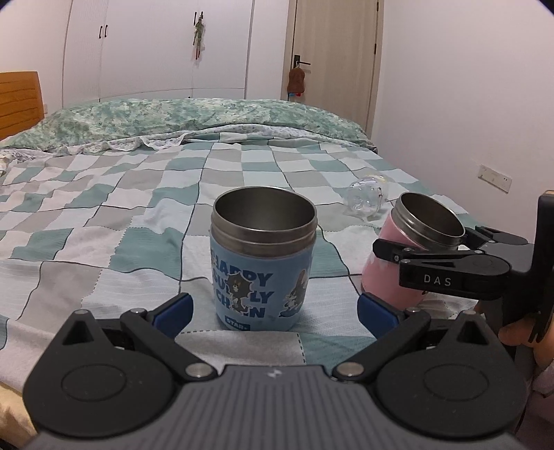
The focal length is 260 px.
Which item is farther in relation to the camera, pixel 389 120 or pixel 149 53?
pixel 389 120

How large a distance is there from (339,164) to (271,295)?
2.035ft

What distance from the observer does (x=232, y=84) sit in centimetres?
183.2

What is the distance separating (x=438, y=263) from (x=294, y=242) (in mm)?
106

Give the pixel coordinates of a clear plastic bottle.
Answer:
(367,198)

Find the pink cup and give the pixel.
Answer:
(394,273)

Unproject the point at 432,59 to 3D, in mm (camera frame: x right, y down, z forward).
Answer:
(1155, -1299, 1351)

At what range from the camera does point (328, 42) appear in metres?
1.78

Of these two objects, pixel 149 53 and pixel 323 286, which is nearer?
pixel 323 286

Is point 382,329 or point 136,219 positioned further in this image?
point 136,219

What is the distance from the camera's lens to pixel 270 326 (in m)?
0.20

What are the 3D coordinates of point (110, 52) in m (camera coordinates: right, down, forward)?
(-1.396, -1.502, 1.411)

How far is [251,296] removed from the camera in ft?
0.58

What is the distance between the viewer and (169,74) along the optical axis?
1668 millimetres

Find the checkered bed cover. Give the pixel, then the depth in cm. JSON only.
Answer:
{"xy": [104, 221], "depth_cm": 34.5}

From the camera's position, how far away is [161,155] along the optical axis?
2.308 ft

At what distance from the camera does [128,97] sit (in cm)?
167.0

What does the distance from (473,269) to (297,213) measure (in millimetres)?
143

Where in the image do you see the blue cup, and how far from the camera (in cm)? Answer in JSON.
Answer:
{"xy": [262, 255], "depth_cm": 16.2}

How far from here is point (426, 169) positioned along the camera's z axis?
166.9 centimetres

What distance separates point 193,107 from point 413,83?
1738mm
